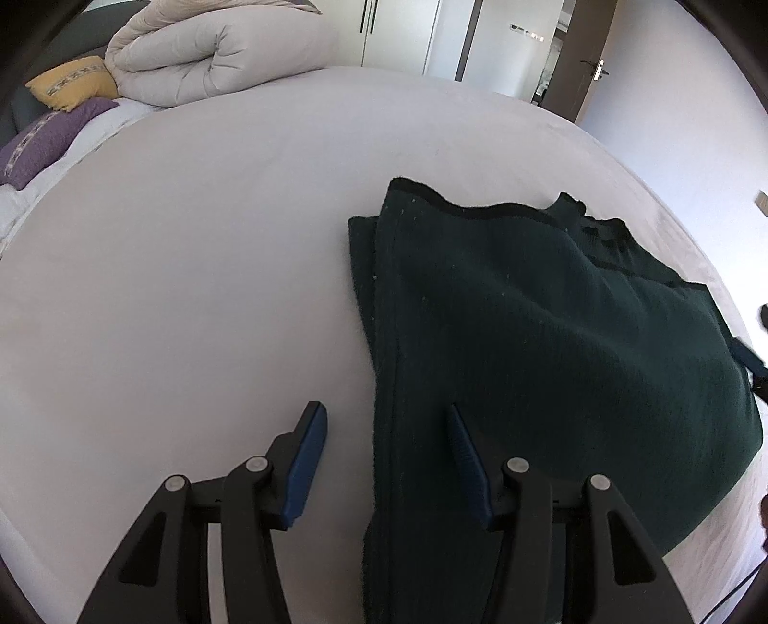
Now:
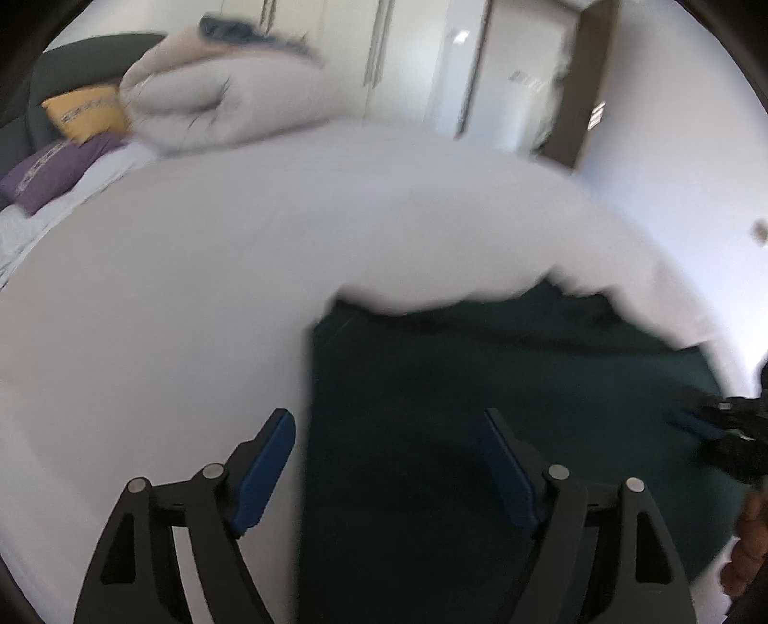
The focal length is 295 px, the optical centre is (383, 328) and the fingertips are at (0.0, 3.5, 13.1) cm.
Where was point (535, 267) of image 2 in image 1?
[548, 192]
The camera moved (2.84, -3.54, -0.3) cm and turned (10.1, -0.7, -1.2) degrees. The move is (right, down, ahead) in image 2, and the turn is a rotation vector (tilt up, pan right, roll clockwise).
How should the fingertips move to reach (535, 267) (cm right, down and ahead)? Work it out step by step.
In image 1: (548, 192)
Lens distortion: too large to triangulate
Estimated depth ≈ 30.2 cm
Right of the camera ≈ 17.6 cm
Down from the camera ≈ -7.1 cm
Offset = (right, down, depth) - fingertips = (17.6, -7.1, 30.2) - (0.0, 3.5, 13.1) = (17.6, -10.6, 17.1) cm
Is that point where the fingertips would close? no
